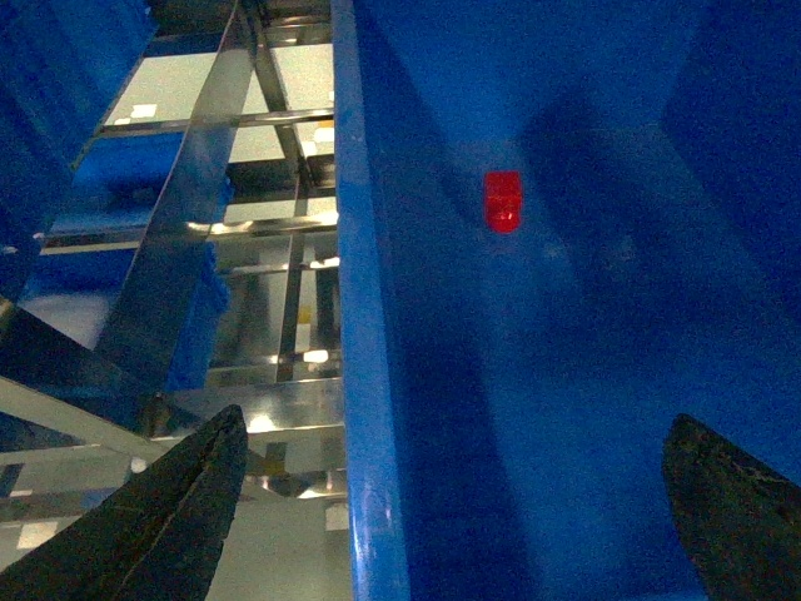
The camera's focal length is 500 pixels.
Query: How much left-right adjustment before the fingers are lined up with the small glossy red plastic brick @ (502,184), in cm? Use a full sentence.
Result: I need to move sideways to line up with the small glossy red plastic brick @ (502,184), and the move is 7.1 cm to the right.
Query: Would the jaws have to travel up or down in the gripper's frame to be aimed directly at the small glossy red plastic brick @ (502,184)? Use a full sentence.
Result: To aim directly at the small glossy red plastic brick @ (502,184), the end effector must shift, in its own frame, down.
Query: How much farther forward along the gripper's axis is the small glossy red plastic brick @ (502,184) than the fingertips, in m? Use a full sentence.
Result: The approach depth from the fingertips to the small glossy red plastic brick @ (502,184) is about 0.382 m.
